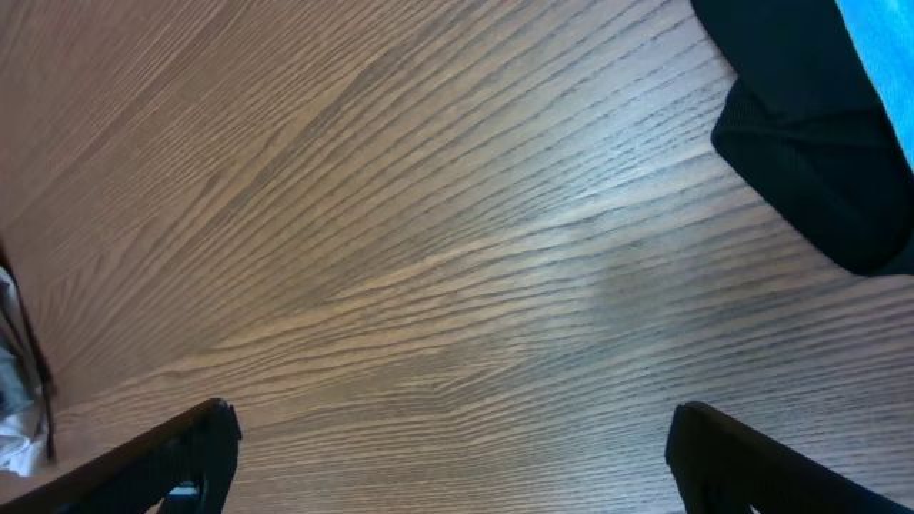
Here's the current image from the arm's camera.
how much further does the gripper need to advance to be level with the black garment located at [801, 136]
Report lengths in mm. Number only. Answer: 109
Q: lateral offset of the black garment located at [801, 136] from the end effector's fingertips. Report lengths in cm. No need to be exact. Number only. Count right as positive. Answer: 13
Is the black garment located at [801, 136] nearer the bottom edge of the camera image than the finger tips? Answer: no
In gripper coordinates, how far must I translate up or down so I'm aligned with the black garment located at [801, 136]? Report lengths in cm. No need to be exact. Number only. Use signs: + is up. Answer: 4
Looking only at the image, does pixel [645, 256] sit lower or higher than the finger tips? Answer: higher
